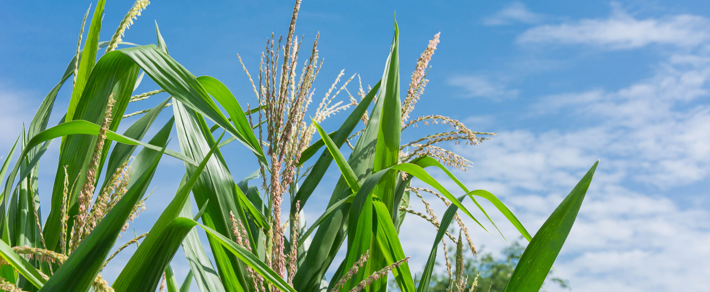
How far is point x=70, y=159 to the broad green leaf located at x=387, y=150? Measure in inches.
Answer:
22.2 in
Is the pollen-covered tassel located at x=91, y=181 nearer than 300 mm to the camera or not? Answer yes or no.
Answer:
no
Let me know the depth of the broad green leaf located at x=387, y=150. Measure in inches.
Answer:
46.1 in
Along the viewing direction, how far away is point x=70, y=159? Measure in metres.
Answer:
1.054 m
